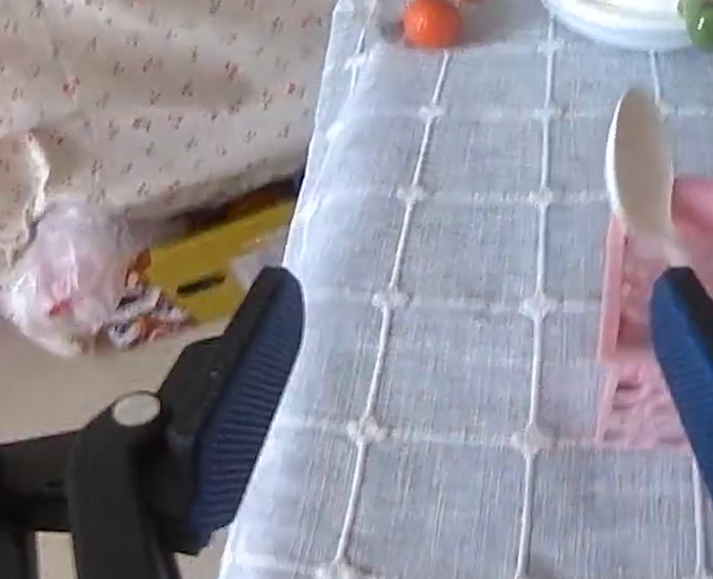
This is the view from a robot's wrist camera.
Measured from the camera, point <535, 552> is 241 mm away.
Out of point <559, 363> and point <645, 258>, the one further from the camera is point <559, 363>.
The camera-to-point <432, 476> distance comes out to 271 mm.
